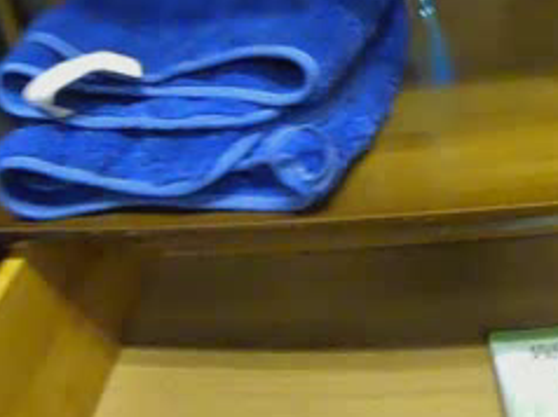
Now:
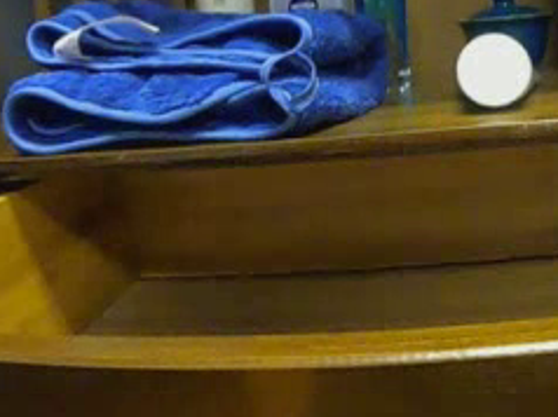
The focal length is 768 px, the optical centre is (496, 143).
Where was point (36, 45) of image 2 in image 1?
[4, 94]
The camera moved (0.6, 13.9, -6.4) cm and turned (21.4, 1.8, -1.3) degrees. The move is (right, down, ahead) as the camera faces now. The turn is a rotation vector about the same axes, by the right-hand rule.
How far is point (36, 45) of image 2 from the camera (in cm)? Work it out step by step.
Match in image 1: (4, 94)
Lens distortion: too large to triangulate
Estimated depth ≈ 35.0 cm
